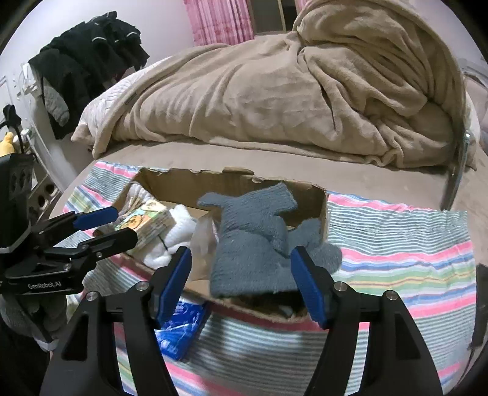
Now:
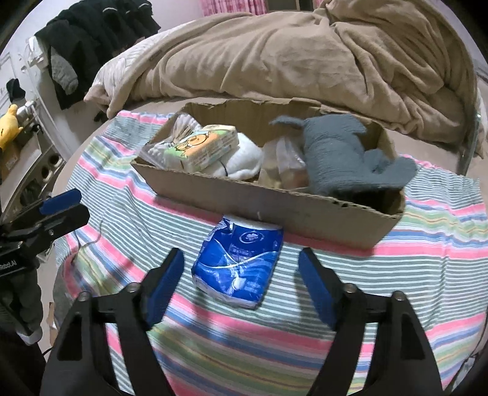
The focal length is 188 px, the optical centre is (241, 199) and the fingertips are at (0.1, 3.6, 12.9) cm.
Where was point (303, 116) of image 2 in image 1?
[236, 185]
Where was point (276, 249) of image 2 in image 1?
[196, 321]
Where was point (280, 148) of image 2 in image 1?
[202, 230]
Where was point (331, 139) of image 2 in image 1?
[238, 232]
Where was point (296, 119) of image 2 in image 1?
[219, 197]
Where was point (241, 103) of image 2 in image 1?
[182, 171]
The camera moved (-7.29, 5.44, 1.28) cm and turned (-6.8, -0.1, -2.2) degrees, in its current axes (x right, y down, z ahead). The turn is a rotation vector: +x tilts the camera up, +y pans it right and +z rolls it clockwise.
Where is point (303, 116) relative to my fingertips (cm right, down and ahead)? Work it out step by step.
Match in image 1: (236, 185)
Lens distortion: too large to triangulate
Depth by eye ≈ 18.8 cm
Right of the camera ≈ 6.9 cm
Down from the camera ≈ -9.4 cm
Offset = (right, down, depth) − fingertips = (6.9, -9.4, 18.8) − (0.1, 3.6, 12.9) = (6.8, -13.0, 5.9) cm
Is that point where the fingertips would close? no
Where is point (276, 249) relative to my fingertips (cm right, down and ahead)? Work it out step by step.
Match in image 1: (196, 321)
Lens distortion: too large to triangulate
Depth by eye ≈ 14.3 cm
Right of the camera ≈ 2.8 cm
Down from the camera ≈ 3.9 cm
Offset = (right, down, depth) − fingertips = (2.8, 3.9, 14.3) − (0.1, 3.6, 12.9) = (2.7, 0.3, 1.4) cm
Is that point where the fingertips would close? maybe
